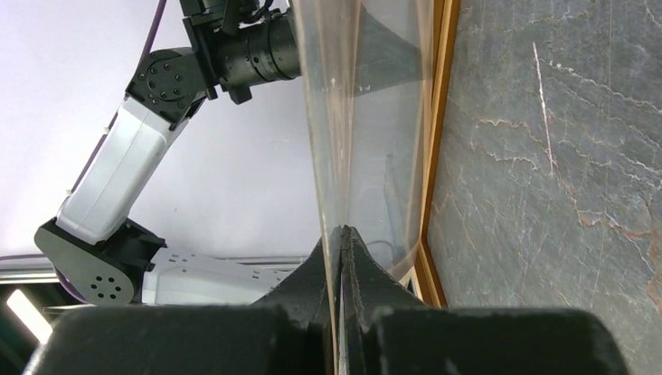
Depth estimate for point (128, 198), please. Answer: Approx. 437 mm.
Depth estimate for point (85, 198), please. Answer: Approx. 433 mm.
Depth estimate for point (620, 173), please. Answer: Approx. 137 mm.
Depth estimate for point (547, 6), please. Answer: Approx. 181 mm.
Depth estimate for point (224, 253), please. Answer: Approx. 894 mm.
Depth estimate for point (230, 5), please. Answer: Approx. 361 mm.
